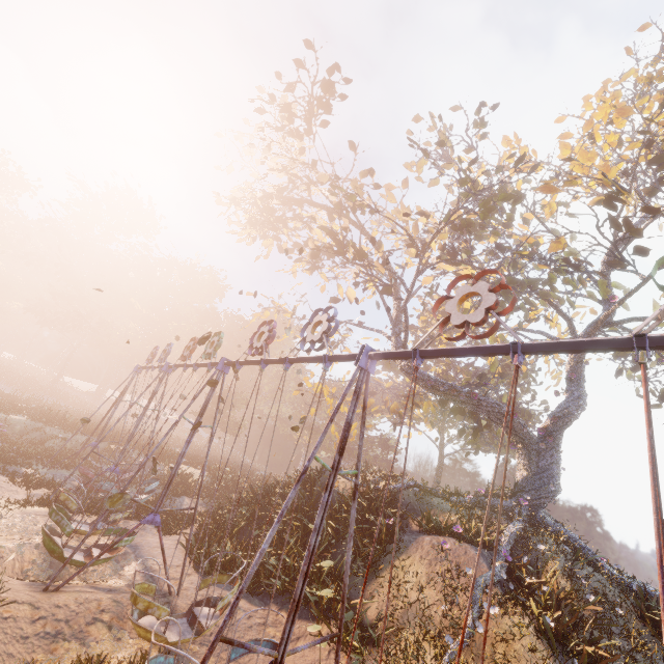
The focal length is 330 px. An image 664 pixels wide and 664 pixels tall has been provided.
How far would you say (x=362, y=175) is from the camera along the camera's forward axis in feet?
61.5

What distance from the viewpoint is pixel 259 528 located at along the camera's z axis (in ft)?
46.4

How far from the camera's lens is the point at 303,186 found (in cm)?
2572

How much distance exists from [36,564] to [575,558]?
16713 millimetres

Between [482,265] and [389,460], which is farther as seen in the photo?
[389,460]

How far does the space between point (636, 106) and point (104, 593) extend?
32.1 metres

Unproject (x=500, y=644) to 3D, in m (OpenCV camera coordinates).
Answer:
(4.06, 7.53, 7.99)

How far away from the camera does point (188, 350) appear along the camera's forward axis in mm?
13906

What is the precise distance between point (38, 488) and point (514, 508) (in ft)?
67.3

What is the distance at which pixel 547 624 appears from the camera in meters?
8.05

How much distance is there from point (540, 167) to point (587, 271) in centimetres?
923

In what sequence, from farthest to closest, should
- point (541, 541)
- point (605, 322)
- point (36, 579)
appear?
point (605, 322) > point (541, 541) > point (36, 579)

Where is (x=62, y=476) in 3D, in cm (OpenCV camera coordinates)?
(-1324, 712, 1633)

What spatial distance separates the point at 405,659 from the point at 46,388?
6351 cm

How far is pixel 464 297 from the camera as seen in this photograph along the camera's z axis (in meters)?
4.94

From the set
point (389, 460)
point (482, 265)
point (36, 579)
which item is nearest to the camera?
point (36, 579)

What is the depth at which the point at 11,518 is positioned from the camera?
33.3 ft

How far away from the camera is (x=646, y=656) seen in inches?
360

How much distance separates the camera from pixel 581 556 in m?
12.7

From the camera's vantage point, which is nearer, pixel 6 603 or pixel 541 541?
pixel 6 603

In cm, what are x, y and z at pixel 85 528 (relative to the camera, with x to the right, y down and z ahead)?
(-827, 660, 1115)

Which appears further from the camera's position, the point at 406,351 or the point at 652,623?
the point at 652,623

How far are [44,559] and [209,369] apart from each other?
6.48 metres
